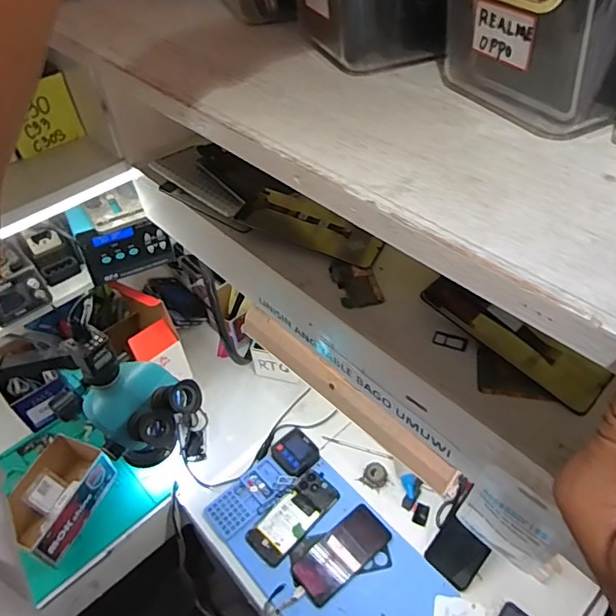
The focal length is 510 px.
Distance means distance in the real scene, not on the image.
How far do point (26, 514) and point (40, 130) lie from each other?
2.105 feet

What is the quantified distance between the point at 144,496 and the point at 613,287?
2.963 ft

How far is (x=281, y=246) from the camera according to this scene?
0.559 meters

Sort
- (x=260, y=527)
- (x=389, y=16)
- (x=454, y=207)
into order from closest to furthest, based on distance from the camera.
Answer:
(x=454, y=207), (x=389, y=16), (x=260, y=527)

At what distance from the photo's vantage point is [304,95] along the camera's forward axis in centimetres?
31.1

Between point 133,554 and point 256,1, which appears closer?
point 256,1

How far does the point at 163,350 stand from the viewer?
966mm

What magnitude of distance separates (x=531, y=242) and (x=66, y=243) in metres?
0.872

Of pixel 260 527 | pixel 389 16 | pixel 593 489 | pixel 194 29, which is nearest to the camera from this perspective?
pixel 593 489

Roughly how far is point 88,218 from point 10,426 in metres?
0.476

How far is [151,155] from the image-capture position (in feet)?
2.233

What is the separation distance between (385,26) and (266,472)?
0.781 meters

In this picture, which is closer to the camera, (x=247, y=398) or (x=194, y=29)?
(x=194, y=29)

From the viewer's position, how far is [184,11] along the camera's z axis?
1.432 ft

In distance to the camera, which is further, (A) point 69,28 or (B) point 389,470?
(B) point 389,470

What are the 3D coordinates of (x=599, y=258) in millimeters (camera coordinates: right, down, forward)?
(114, -19, 198)

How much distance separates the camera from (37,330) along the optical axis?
1.062 meters

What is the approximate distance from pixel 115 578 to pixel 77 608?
7.7 centimetres

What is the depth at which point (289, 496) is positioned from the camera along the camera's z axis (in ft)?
2.918

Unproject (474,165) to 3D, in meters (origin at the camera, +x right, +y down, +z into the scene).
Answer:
(0.081, -0.069, 0.248)

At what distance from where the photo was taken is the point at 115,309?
3.578 feet

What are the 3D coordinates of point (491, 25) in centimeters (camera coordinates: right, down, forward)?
(9.2, -14.2, 25.6)

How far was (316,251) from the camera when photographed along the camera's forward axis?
544mm
